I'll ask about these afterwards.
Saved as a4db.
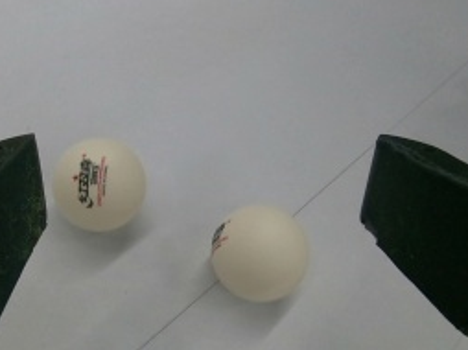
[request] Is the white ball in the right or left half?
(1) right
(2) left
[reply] 2
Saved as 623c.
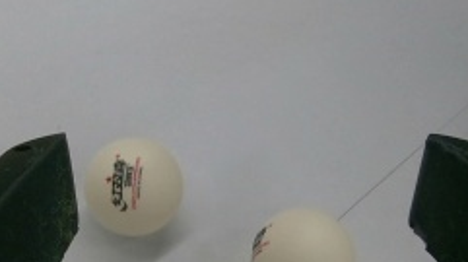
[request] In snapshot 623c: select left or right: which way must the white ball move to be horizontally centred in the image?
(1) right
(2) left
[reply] 1
